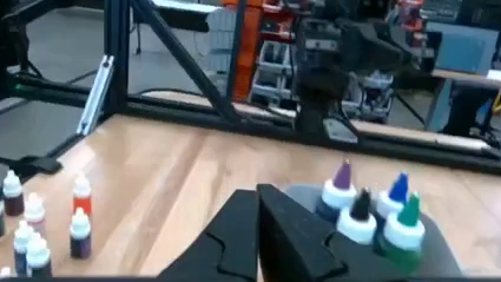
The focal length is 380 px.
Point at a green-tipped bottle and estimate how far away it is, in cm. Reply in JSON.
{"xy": [401, 237], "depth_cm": 28.6}
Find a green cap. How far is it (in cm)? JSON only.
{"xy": [409, 214], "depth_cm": 29.0}
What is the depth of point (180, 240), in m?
0.400
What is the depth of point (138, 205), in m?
0.448
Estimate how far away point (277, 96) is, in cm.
224.8
